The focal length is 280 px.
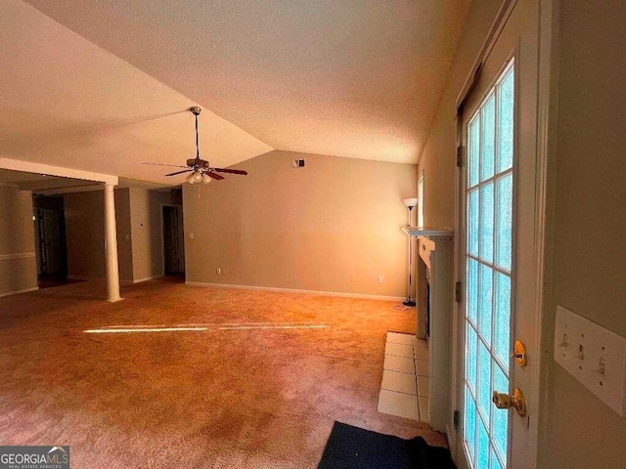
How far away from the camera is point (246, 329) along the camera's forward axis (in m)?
3.78

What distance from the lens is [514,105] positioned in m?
0.81

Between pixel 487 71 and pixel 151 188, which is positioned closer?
pixel 487 71

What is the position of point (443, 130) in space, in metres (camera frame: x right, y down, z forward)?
(0.96, -0.77, 2.05)

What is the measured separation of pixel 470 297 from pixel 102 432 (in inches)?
97.8

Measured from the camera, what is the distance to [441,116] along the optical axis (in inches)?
84.2

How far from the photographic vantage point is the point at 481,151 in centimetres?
120

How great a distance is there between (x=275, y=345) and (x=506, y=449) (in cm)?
268

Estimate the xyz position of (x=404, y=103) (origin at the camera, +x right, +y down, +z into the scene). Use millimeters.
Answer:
(780, -1122, 2377)

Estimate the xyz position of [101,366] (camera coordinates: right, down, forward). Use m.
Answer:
(-2.08, 1.30, 2.74)

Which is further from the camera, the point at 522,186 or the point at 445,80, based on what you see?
the point at 445,80

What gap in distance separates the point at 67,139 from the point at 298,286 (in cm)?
425

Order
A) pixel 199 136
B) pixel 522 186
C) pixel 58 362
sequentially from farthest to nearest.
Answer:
1. pixel 199 136
2. pixel 58 362
3. pixel 522 186

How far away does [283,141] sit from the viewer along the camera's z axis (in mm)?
4781

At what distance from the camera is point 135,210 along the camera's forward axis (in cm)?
684

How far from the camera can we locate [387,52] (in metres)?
1.72

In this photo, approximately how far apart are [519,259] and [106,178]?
610 centimetres

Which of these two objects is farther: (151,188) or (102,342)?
(151,188)

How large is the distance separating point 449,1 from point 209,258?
240 inches

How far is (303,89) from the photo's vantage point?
2.48 meters

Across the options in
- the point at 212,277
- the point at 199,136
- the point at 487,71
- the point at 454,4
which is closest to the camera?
the point at 487,71

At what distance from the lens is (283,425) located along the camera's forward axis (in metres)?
1.96

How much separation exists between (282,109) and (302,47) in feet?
4.50
